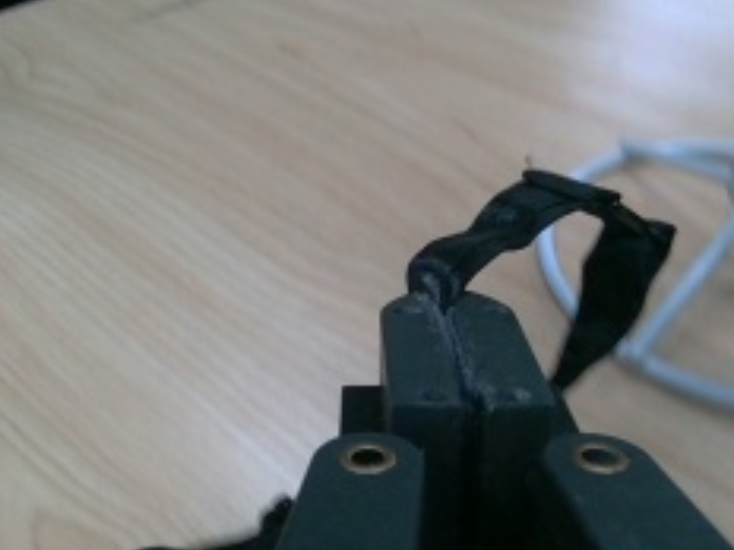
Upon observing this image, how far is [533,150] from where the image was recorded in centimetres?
29.0

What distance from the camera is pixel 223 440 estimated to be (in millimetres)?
194

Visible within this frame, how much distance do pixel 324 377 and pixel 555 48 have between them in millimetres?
237

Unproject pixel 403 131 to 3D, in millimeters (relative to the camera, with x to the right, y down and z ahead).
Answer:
(16, -63, 306)

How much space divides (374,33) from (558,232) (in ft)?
0.603

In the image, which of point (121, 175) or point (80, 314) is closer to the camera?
point (80, 314)

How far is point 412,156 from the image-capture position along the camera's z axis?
0.954 feet

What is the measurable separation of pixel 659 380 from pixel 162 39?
318mm

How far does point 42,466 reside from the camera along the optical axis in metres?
0.191

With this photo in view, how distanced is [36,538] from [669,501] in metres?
0.167

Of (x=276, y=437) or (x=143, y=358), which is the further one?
(x=143, y=358)

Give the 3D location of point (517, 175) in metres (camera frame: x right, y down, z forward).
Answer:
(0.061, -0.040, 0.278)

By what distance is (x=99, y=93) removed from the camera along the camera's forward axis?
0.346 metres

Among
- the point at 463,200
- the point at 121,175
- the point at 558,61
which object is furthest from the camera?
the point at 558,61

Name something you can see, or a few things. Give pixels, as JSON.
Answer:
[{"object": "thin black strap", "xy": [542, 213]}]

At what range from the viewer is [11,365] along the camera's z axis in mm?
219

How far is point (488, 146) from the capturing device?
0.293m

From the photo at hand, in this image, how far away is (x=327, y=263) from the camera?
0.245 m
